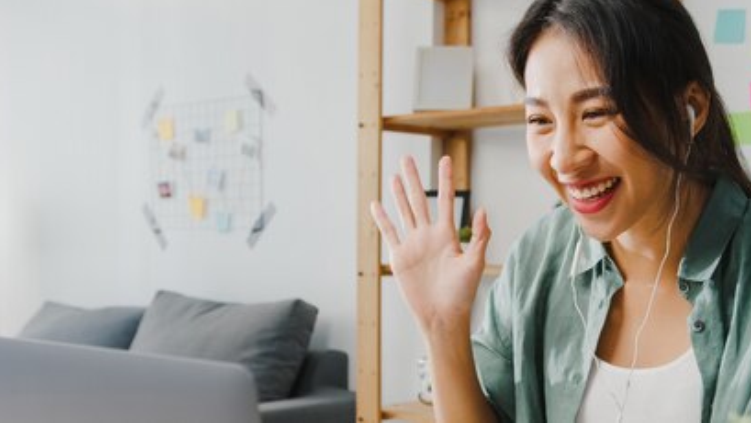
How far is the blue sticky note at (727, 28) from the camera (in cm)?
286.1
